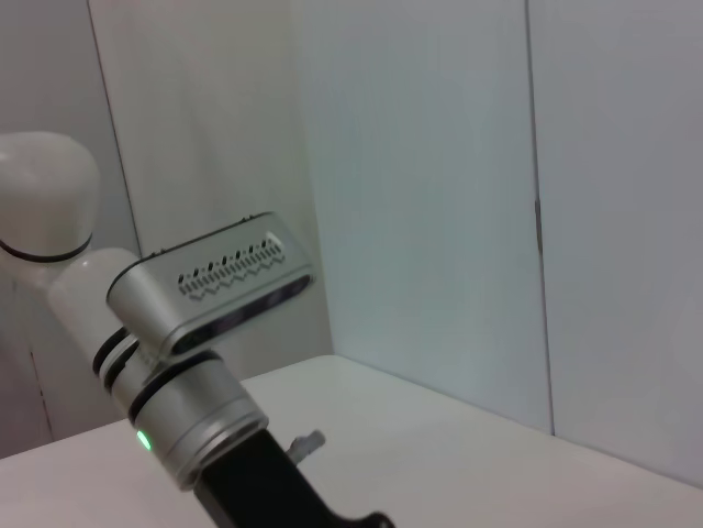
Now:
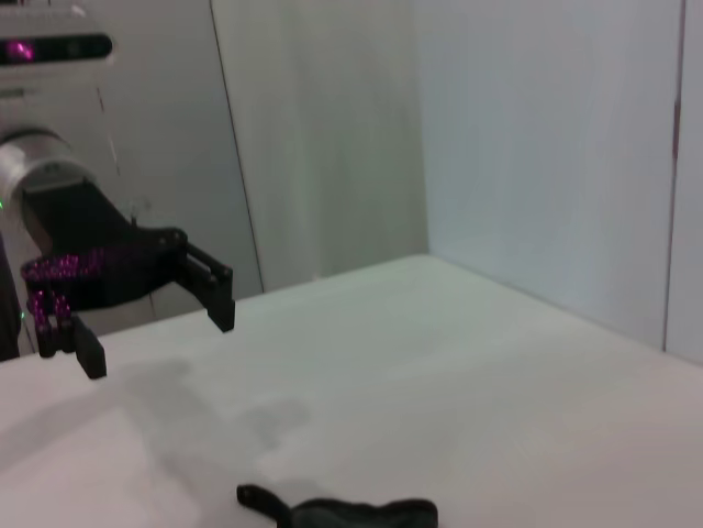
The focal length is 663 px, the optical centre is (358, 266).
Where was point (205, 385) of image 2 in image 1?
[97, 508]
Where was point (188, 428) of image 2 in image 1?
out of view
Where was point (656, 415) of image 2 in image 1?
[547, 498]
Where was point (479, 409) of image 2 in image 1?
[381, 508]
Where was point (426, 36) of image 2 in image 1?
[318, 149]
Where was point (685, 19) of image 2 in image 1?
[537, 132]
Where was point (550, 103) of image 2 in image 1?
[431, 207]
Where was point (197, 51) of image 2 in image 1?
[99, 164]
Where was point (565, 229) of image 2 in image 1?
[455, 322]
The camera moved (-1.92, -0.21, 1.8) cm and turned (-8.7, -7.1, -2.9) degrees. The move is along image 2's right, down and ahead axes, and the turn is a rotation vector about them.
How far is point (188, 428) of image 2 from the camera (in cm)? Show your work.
Match in image 1: out of view, so can't triangulate
Estimated depth ≈ 55.6 cm
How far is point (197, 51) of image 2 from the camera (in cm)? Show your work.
Match in image 1: (99, 164)
Lens distortion: small
Without the rotation = (99, 164) rotated by (8.7, 7.1, 2.9) degrees = (190, 53)
Parallax in x = 190 - 197 = -7 px, too small to triangulate
Estimated depth ≈ 194.4 cm
